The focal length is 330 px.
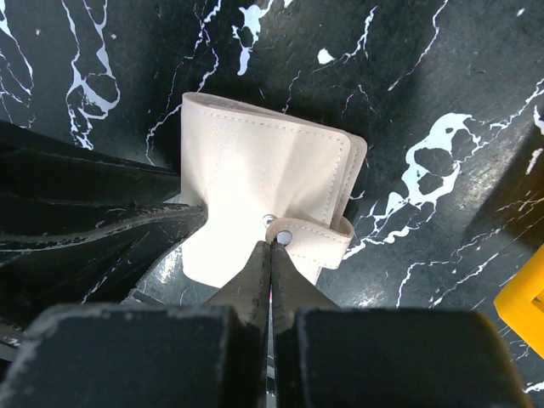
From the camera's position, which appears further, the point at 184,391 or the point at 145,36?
the point at 145,36

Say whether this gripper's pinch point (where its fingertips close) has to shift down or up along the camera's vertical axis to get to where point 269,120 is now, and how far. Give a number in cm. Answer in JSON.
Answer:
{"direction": "up", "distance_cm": 5.4}

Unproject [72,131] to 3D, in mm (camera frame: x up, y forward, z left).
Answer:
(41, 176, 108)

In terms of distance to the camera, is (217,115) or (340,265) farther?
(340,265)

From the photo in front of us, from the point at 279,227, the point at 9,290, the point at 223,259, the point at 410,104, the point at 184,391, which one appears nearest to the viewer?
the point at 184,391

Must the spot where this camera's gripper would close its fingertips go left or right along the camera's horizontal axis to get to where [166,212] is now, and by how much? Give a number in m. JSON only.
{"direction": "left", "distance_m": 0.043}

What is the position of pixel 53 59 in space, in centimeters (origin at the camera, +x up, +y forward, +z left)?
(7.0, 15.6, 10.5)

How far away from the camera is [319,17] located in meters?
0.121

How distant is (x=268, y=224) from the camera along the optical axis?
159 mm

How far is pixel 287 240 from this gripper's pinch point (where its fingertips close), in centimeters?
1.0

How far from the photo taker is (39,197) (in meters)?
0.124

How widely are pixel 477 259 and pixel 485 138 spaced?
62 millimetres

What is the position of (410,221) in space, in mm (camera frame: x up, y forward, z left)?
(-6, 156, -63)

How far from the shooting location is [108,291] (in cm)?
14.0

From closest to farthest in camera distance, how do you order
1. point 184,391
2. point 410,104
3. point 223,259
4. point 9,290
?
point 184,391 < point 9,290 < point 410,104 < point 223,259

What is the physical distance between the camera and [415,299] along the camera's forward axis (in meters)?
0.181

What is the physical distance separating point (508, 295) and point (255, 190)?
11.2cm

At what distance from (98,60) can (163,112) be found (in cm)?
3.6

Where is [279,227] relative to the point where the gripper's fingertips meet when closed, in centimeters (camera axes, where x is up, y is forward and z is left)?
(1.0, 0.3, -0.4)

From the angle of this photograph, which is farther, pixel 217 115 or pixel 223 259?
pixel 223 259

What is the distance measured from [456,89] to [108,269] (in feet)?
0.484

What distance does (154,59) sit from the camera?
0.144 m

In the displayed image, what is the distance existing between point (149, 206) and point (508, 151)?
0.470 feet

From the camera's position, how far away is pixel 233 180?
0.494 ft

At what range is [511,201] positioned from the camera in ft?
0.458

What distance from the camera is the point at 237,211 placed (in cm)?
16.0

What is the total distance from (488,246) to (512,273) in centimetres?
2.0
